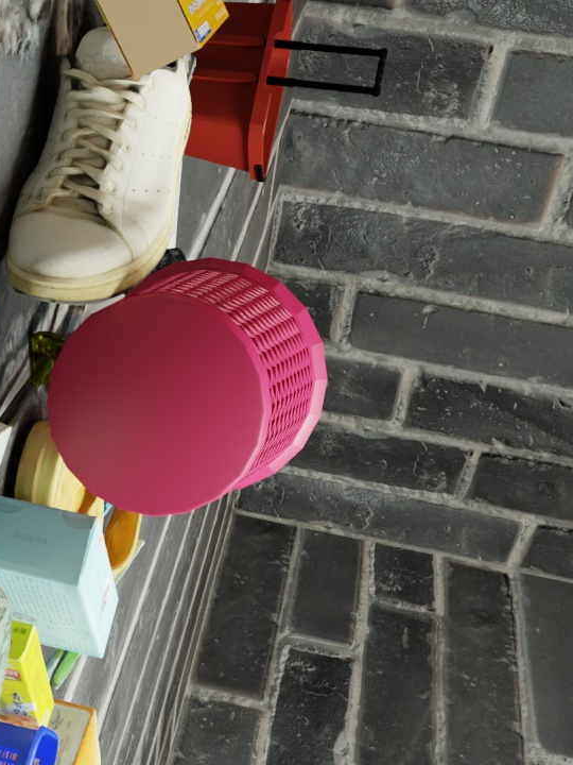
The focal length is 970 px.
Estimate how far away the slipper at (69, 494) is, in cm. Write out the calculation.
Opposite edges: (21, 452), (140, 547)
Actual size across the view ~ 12.1 cm
Size in the image = sqrt((140 - 21)**2 + (547 - 452)**2) = 152 px
Distance from the camera = focal length * actual size / size in the image = 970 * 12.1 / 152 = 77.2 cm
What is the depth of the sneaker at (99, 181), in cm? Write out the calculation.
Opposite edges: (110, 31), (24, 294)
Actual size across the view ~ 16.7 cm
Size in the image = sqrt((110 - 24)**2 + (294 - 31)**2) = 277 px
Distance from the camera = focal length * actual size / size in the image = 970 * 16.7 / 277 = 58.5 cm
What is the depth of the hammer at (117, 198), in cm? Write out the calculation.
Opposite edges: (130, 78), (100, 309)
Actual size across the view ~ 17.5 cm
Size in the image = sqrt((130 - 100)**2 + (309 - 78)**2) = 233 px
Distance from the camera = focal length * actual size / size in the image = 970 * 17.5 / 233 = 72.9 cm
